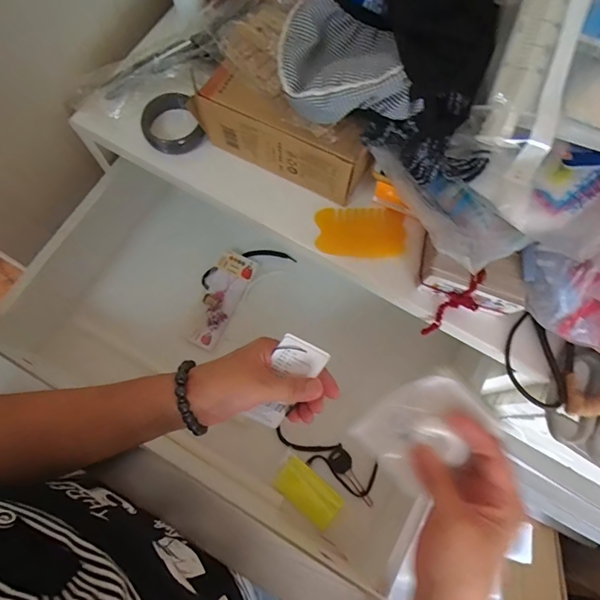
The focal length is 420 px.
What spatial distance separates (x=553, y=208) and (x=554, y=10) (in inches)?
5.22

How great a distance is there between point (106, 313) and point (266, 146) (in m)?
0.354

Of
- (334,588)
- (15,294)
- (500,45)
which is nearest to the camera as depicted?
(500,45)

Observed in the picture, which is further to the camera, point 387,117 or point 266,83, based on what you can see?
point 266,83

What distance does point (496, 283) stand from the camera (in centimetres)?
37.0

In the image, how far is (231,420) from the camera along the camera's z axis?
53.4 centimetres

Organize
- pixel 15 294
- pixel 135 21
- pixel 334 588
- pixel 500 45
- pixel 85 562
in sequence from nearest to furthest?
1. pixel 85 562
2. pixel 500 45
3. pixel 334 588
4. pixel 15 294
5. pixel 135 21

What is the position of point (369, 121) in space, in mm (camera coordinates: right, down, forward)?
(58, -147, 350)

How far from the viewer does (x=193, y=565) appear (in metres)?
0.346

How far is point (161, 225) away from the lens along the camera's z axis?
22.62 inches

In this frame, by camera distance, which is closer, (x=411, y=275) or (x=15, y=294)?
(x=411, y=275)

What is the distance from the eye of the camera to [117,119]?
0.461m

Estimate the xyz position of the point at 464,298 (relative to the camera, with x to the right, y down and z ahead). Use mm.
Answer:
(151, -1, 389)

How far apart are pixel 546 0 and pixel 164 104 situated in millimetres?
362

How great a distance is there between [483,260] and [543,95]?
0.125m

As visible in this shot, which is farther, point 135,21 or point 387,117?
point 135,21

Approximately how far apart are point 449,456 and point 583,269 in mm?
173

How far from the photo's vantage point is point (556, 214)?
0.327 metres

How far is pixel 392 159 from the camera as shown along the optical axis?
0.367 m

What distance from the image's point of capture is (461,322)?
422mm

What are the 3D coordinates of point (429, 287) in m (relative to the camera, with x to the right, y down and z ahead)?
(0.122, -0.012, 0.401)

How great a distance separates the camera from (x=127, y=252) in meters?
0.589

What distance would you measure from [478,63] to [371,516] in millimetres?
466
